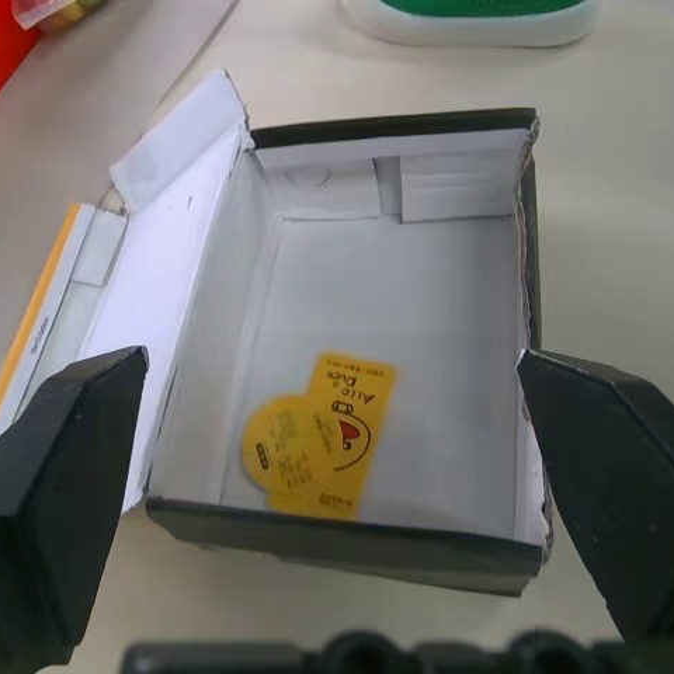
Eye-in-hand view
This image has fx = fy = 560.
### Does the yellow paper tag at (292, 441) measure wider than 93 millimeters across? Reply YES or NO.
NO.

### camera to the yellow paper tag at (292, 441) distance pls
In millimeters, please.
Roughly 242 millimeters.

